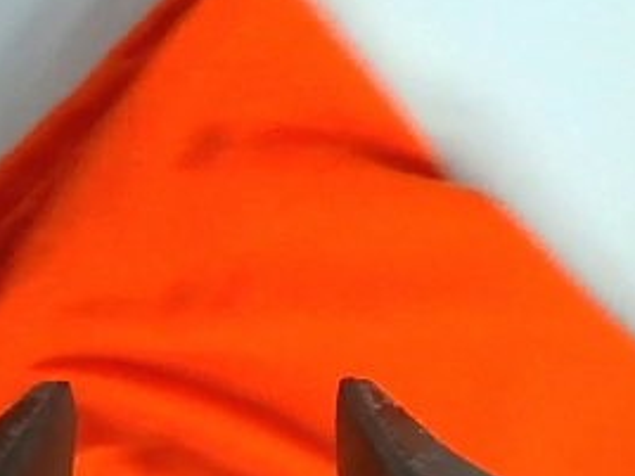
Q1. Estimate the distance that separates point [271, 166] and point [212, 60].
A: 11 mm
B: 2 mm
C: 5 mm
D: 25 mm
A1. D

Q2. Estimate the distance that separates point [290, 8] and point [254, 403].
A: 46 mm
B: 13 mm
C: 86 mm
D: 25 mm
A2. C

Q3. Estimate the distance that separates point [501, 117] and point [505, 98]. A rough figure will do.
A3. 4 mm

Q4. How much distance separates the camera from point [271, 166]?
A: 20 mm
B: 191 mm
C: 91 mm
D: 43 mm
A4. B

